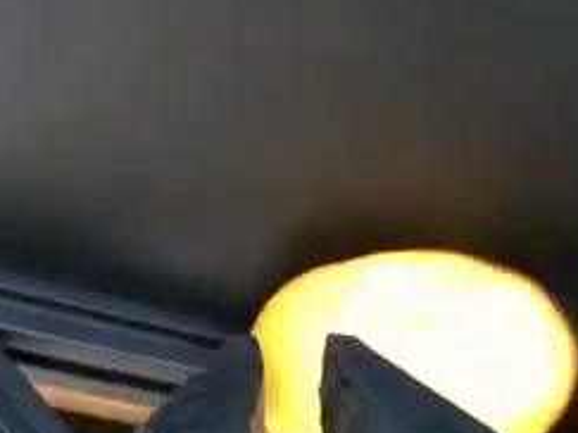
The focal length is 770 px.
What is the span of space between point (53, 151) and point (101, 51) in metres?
0.028

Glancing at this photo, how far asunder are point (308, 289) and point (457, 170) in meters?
0.044

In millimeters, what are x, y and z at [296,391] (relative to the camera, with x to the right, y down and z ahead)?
(1, 41, 180)

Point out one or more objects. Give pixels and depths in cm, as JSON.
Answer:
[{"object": "lemon", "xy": [438, 350], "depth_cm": 17.3}]

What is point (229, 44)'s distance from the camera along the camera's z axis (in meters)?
0.158

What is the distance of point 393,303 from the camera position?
174 mm

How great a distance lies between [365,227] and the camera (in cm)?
19.3

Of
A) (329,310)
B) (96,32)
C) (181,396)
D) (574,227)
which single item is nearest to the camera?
(181,396)

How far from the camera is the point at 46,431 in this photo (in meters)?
0.160

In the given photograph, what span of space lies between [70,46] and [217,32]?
3.0 centimetres

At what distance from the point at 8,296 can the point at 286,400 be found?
0.240 feet

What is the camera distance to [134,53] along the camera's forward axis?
0.514 ft

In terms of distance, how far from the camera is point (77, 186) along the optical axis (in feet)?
0.581

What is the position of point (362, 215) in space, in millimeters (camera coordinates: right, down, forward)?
(17, 0, 191)

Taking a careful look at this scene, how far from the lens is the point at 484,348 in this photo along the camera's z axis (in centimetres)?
17.5

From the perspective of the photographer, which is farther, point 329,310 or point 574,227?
point 574,227

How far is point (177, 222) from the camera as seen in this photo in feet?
0.614

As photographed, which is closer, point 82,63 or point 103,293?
point 82,63
